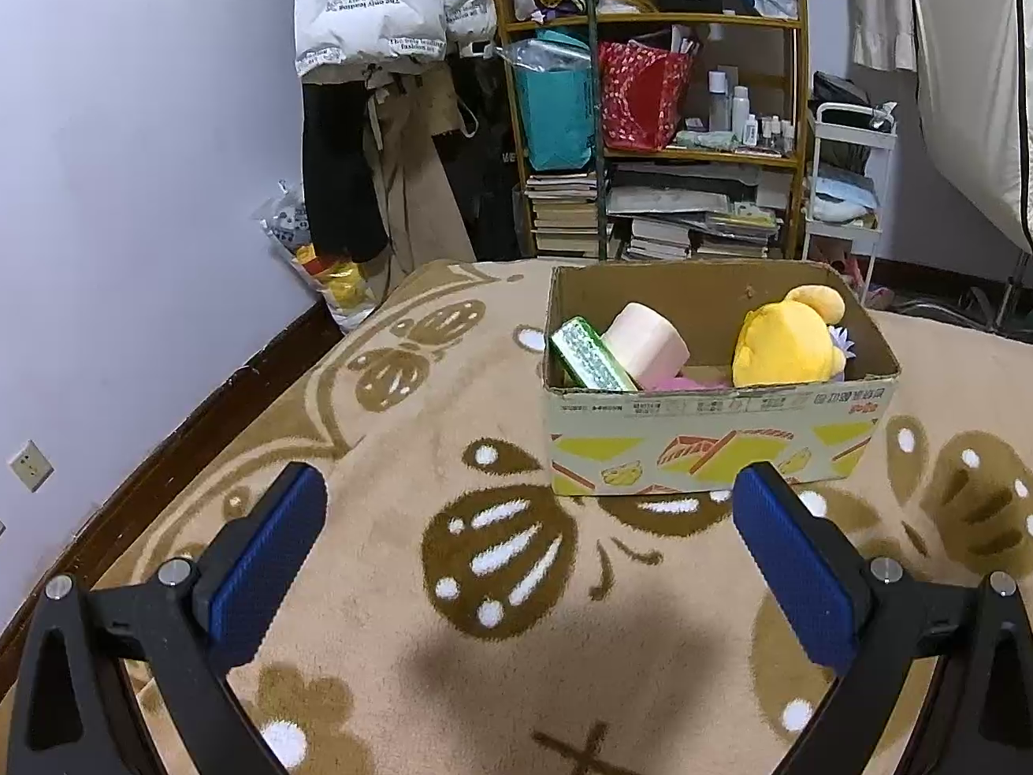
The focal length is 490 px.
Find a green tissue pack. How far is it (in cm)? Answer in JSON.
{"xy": [589, 356], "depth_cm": 31.1}
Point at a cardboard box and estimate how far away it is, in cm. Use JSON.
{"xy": [717, 443], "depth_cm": 29.2}
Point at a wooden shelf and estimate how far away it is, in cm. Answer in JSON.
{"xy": [796, 72], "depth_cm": 89.2}
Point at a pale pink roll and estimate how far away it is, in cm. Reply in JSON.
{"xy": [646, 338], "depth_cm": 35.0}
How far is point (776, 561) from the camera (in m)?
0.080
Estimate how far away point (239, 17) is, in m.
0.888
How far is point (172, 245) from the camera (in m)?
0.905
